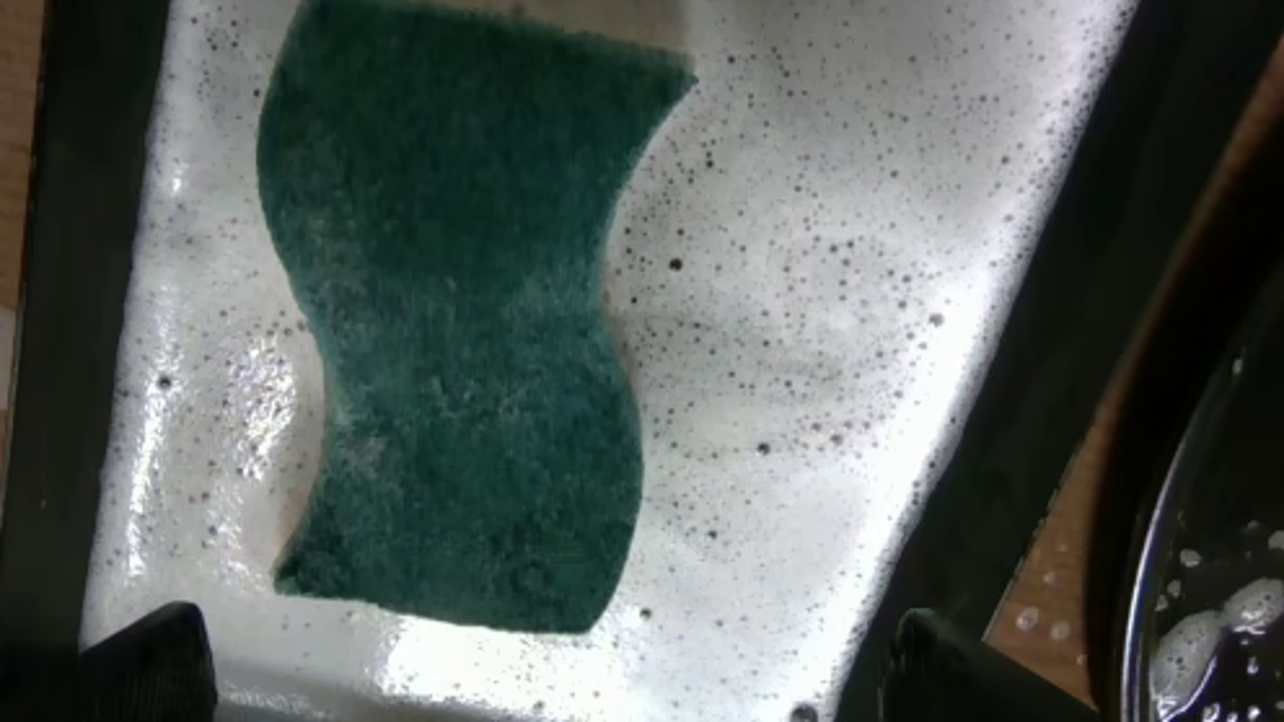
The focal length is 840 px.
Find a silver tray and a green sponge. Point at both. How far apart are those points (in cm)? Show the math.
Silver tray: pixel (852, 197), depth: about 17.0 cm
Green sponge: pixel (467, 355), depth: about 16.7 cm
Difference across the image: about 8.4 cm
Depth difference = 17.0 - 16.7 = 0.3 cm
Total distance = sqrt(difference across the image^2 + depth difference^2) = sqrt(8.4^2 + 0.3^2) = 8.4 cm
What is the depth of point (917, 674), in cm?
8.9
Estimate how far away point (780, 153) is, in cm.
16.7
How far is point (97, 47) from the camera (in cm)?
15.7
